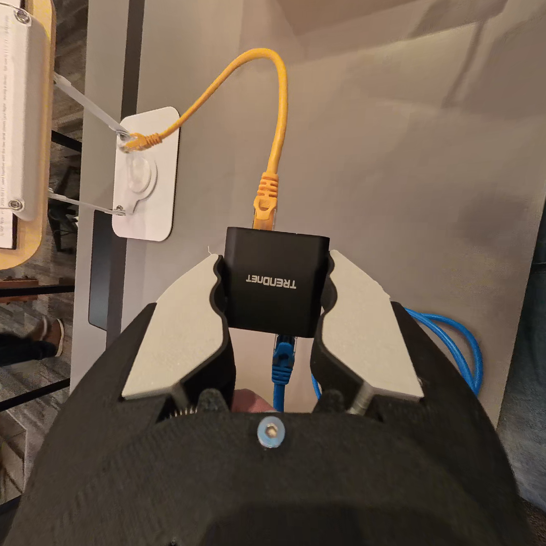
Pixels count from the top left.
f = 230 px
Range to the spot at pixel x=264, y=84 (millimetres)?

313

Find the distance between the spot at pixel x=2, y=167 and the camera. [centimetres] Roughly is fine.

25

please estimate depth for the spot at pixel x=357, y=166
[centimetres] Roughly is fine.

26

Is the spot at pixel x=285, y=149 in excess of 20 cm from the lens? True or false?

True.

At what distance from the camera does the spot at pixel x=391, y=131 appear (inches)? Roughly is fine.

10

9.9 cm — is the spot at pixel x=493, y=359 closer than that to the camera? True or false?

False.

